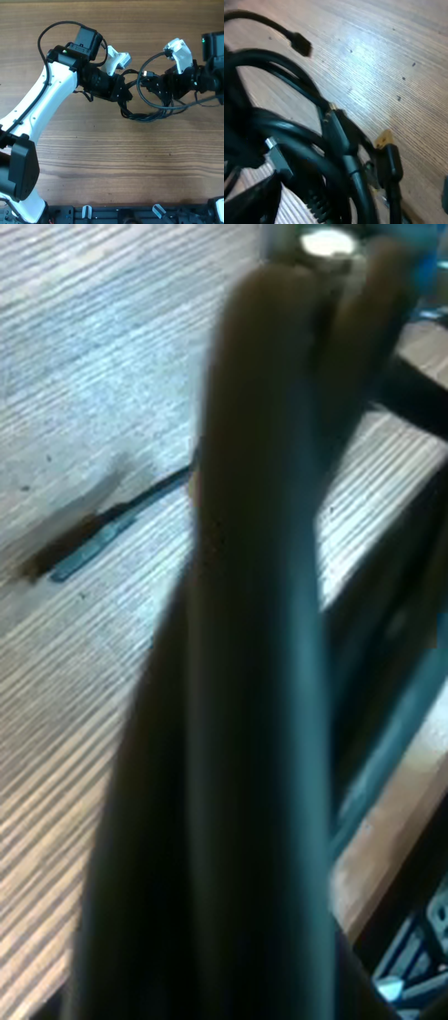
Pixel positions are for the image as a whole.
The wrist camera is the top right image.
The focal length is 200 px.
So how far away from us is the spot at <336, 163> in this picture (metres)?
0.104 m
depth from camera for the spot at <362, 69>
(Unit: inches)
12.6 in
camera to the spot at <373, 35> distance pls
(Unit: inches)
12.9 in
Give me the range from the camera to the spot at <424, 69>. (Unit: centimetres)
27.0 cm
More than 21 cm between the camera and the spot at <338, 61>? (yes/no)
yes
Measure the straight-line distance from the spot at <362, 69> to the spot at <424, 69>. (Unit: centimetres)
9.6 cm
